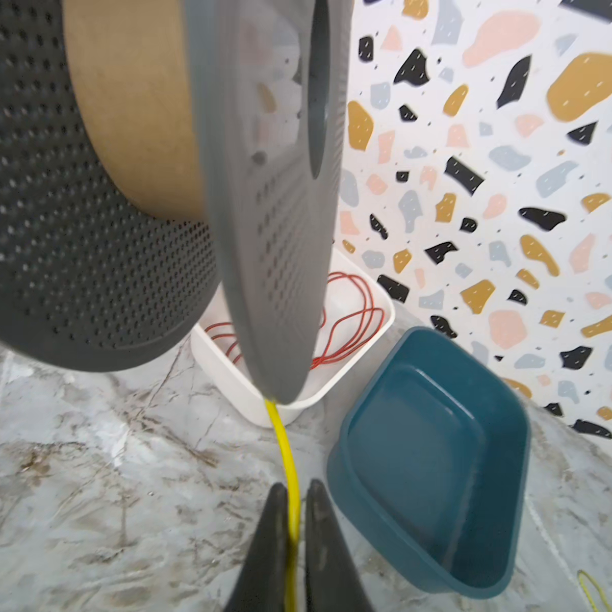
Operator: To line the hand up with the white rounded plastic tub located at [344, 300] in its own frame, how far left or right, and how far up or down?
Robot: Go 71 millimeters to the right and 127 millimeters down.
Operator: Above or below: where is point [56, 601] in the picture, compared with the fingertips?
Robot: Point [56, 601] appears below the fingertips in the picture.
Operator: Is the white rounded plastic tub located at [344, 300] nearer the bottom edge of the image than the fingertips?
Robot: No.
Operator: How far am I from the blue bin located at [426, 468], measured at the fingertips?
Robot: Close to 333 millimeters.
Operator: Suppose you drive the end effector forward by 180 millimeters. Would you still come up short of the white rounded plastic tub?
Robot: Yes
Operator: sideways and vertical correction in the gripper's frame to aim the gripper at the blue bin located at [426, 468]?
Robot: In the gripper's own frame, pointing the fingers straight at the blue bin located at [426, 468] calls for a shift of 142 millimeters to the right and 230 millimeters down.
